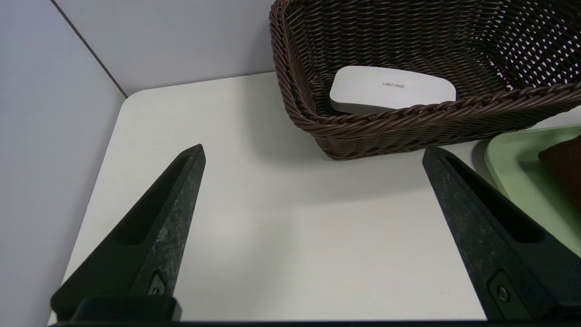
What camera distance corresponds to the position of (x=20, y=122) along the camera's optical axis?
0.881ft

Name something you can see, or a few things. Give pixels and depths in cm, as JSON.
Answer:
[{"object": "white box", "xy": [390, 89], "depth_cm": 30.8}]

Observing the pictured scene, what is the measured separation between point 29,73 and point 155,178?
6.05 inches

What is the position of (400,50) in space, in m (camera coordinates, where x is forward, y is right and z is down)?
(0.373, 0.144, -0.143)

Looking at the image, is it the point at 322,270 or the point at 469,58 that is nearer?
the point at 322,270

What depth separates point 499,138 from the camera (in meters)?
0.297

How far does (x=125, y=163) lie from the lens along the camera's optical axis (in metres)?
0.352

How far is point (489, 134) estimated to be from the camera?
0.304 metres

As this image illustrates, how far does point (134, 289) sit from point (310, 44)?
34.1cm

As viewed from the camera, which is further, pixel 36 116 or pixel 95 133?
pixel 95 133

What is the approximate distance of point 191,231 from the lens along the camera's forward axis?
292 mm

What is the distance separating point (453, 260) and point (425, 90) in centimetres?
16.9

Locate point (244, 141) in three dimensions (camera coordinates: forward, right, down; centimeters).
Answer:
(35.0, -5.1, -2.4)

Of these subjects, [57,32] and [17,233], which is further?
[57,32]

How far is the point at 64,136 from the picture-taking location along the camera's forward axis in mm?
316

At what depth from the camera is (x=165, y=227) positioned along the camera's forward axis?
0.266ft

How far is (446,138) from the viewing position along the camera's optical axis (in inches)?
11.64

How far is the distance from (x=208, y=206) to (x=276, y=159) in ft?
0.291
